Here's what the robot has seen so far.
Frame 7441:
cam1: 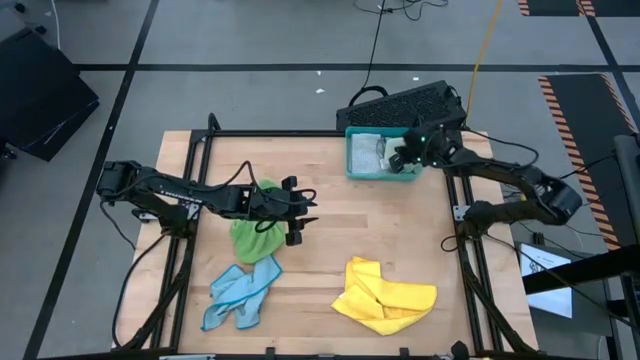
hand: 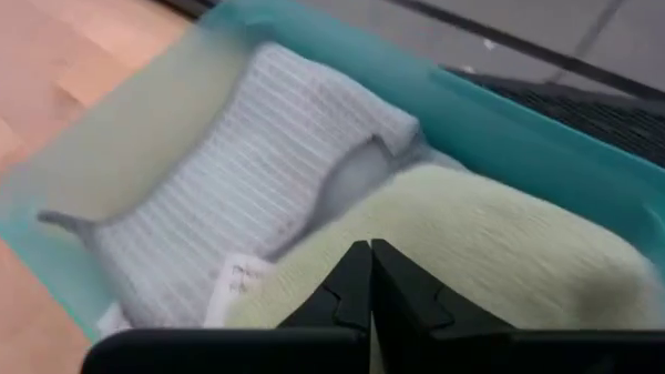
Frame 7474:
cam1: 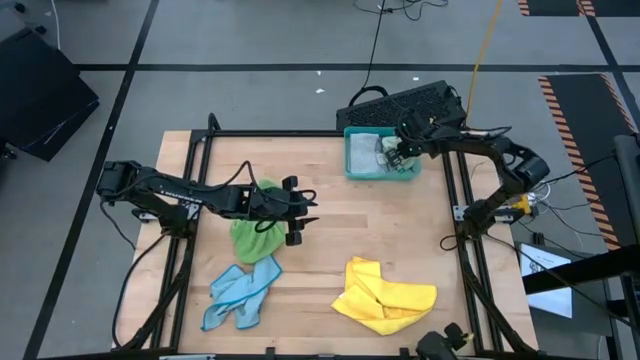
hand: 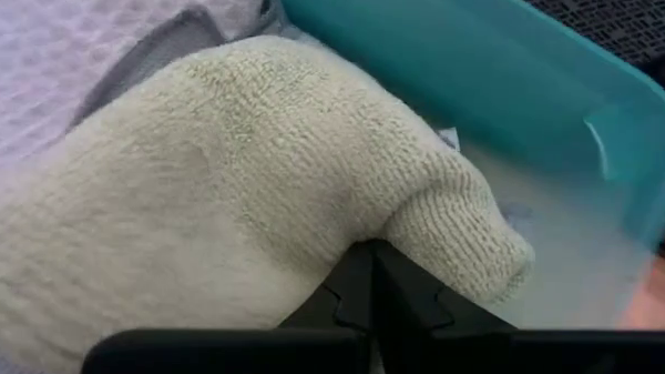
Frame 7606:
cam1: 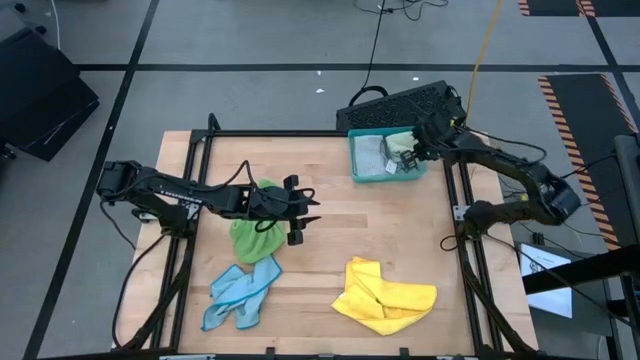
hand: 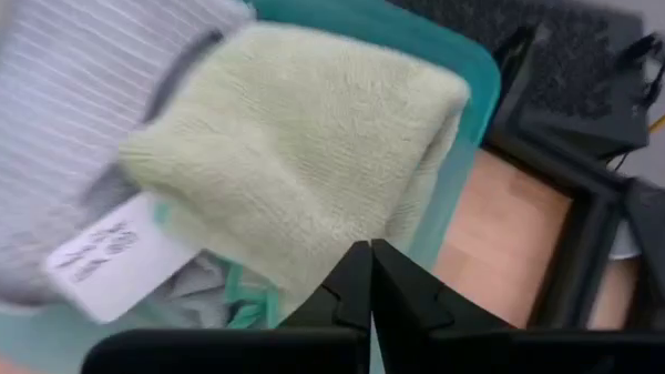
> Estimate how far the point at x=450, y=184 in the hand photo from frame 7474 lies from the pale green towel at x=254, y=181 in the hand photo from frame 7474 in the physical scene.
~5.1 centimetres.
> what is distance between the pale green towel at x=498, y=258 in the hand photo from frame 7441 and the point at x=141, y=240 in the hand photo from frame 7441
~17.3 centimetres.
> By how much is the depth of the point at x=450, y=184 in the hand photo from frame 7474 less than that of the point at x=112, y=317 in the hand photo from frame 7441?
6.1 centimetres.
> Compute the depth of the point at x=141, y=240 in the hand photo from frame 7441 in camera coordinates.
~19.0 centimetres.
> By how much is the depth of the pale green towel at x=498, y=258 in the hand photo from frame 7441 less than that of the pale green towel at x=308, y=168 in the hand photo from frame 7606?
3.2 centimetres.
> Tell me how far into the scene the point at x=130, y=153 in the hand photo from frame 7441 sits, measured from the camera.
~25.9 centimetres.
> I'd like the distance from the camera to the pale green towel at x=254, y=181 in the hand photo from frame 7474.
~9.6 centimetres.
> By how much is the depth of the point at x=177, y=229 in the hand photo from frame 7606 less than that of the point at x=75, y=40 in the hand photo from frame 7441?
18.3 centimetres.
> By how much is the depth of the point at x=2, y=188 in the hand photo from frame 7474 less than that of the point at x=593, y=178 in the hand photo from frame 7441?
6.9 centimetres.
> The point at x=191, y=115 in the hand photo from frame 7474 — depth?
~9.3 centimetres.
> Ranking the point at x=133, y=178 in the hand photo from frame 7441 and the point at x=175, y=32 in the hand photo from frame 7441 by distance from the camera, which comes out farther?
The point at x=175, y=32 in the hand photo from frame 7441.
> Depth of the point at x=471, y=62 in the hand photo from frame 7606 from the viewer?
~16.9 centimetres.
